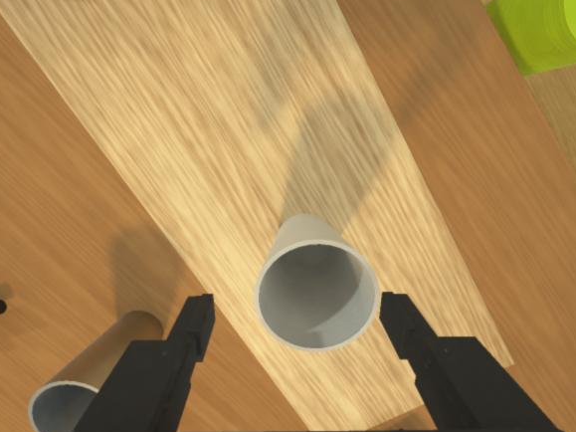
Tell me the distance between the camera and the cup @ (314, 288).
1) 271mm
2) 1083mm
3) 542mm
1) 271mm
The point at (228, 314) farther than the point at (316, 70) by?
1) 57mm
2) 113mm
1) 57mm
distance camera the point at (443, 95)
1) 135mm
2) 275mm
2) 275mm
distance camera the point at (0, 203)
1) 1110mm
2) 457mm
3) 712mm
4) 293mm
4) 293mm
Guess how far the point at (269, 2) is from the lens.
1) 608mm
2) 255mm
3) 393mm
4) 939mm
2) 255mm
